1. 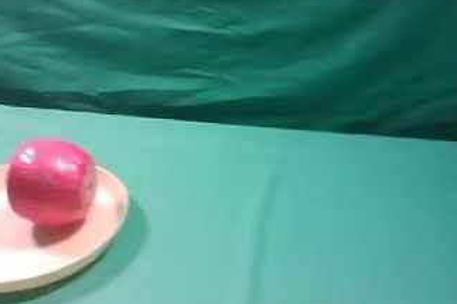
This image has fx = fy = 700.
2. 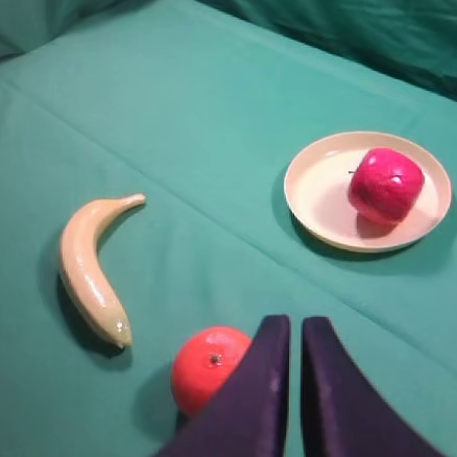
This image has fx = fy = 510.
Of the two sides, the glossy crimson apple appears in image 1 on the left.
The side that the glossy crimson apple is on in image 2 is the right.
